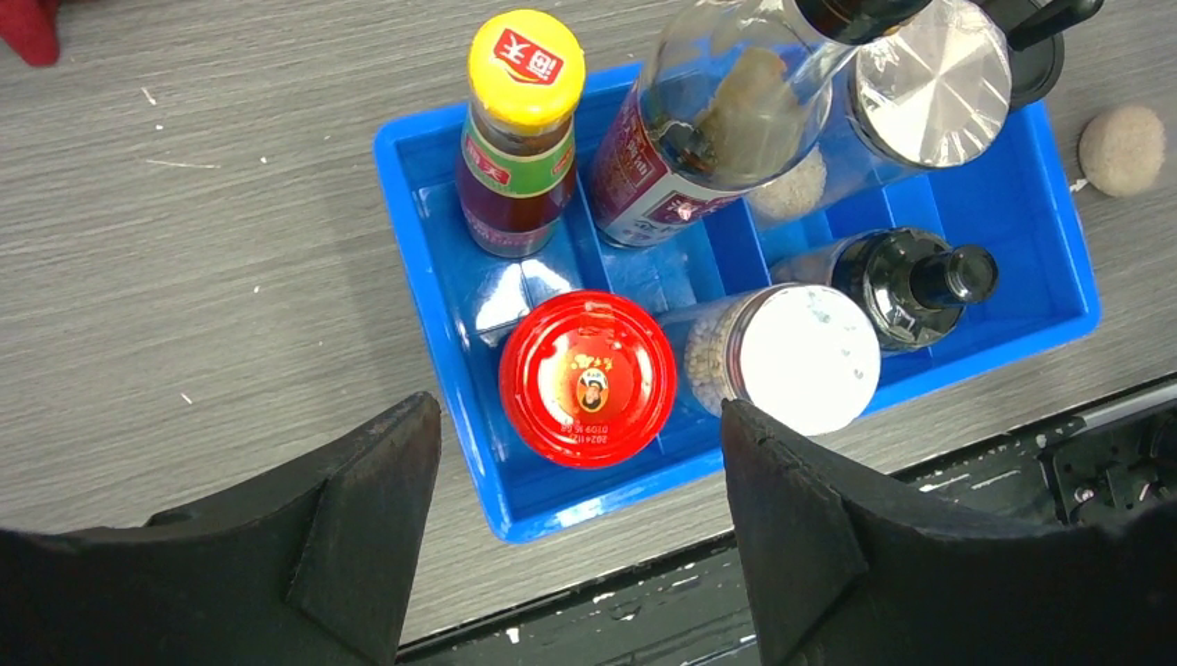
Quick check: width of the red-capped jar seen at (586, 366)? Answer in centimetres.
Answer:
I'd estimate 6.5 centimetres.
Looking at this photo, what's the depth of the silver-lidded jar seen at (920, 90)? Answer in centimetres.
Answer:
22.6 centimetres, roughly.
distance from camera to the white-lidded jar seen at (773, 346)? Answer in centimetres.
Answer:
Close to 21.8 centimetres.
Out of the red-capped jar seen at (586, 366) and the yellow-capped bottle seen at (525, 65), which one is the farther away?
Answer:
Farther: the red-capped jar
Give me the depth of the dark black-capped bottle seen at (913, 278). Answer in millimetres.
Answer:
Its depth is about 260 millimetres.
